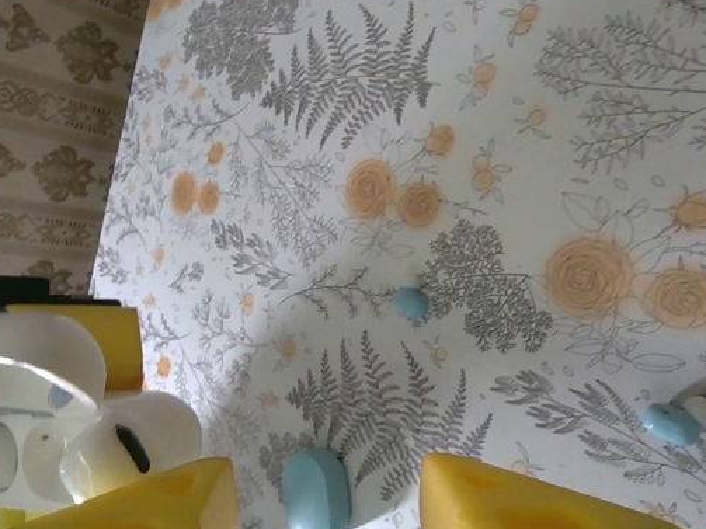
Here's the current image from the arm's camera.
[INFO] the spot at x=141, y=51 distance from lens (m): 0.569
[INFO] estimated depth of the spot at x=660, y=247 (m): 0.256
[INFO] farther target (the spot at x=354, y=222, the spot at x=619, y=178): spot at x=354, y=222
[INFO] camera range to the spot at x=218, y=525 (m): 0.078
[INFO] 3D distance between the spot at x=141, y=51 and the spot at x=25, y=101 (m): 0.142
